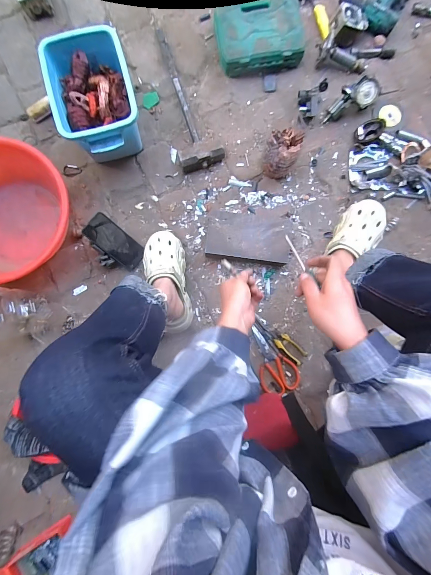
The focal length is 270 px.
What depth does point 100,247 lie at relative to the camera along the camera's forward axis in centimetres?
71.7

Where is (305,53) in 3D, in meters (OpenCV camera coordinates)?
(0.255, -0.666, 0.775)

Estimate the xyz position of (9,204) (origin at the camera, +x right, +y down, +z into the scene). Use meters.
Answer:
(-0.586, -0.237, 0.774)

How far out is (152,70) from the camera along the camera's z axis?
79.0 cm

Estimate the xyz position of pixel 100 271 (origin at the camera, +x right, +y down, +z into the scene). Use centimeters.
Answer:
(-32.7, -4.7, 77.5)

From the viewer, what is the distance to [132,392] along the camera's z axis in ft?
0.996

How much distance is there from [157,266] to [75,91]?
0.477 m

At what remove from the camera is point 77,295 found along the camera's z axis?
2.507 feet

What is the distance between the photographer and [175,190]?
2.574ft

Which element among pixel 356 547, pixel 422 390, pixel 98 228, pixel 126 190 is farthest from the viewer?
pixel 126 190

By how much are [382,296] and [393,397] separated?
0.686 feet

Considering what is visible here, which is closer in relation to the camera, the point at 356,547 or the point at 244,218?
the point at 356,547

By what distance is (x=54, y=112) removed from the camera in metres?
0.631

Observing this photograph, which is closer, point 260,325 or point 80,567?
point 80,567

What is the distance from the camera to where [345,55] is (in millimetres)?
745

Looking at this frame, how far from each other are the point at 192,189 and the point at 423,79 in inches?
27.92

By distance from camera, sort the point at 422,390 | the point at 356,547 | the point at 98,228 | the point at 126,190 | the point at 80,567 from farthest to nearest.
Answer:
the point at 126,190, the point at 98,228, the point at 356,547, the point at 422,390, the point at 80,567

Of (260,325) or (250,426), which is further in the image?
(260,325)

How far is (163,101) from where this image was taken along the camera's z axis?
2.591 feet

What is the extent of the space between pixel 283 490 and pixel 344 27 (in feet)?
3.500

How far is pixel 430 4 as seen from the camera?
75.4cm

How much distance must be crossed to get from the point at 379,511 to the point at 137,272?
68.1cm

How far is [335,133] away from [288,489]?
854mm
